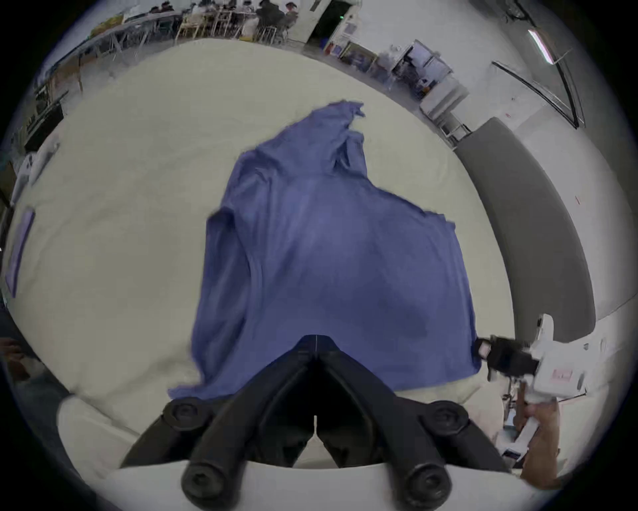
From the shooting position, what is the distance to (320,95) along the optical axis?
0.419m

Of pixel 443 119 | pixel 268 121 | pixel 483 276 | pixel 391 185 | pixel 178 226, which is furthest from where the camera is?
pixel 443 119

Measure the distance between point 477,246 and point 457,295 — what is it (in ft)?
1.411

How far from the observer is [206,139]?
0.693ft

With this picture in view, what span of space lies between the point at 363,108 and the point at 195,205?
646 millimetres

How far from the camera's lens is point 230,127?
0.779ft

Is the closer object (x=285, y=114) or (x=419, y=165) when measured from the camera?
(x=285, y=114)

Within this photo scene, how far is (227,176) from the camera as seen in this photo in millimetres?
211

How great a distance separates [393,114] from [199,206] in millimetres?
944

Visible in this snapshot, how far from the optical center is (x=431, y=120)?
4.578m

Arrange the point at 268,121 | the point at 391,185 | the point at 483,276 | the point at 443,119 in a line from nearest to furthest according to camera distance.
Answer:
the point at 268,121, the point at 391,185, the point at 483,276, the point at 443,119

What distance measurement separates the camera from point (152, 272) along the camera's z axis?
0.139 meters

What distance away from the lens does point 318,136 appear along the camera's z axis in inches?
12.55

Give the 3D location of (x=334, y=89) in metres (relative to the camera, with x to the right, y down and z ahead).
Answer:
(0.054, -0.588, 0.494)

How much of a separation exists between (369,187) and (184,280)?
1.044 ft

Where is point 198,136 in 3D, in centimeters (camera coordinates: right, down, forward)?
(-17.9, -17.8, 20.6)

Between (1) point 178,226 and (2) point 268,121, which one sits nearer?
(1) point 178,226

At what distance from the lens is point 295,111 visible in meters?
0.326

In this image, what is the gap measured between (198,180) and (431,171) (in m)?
0.742

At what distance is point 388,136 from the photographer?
509mm

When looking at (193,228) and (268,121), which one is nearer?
(193,228)

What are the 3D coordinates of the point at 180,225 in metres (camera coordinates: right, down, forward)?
(-0.150, -0.033, 0.167)

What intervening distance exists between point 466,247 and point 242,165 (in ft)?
2.210
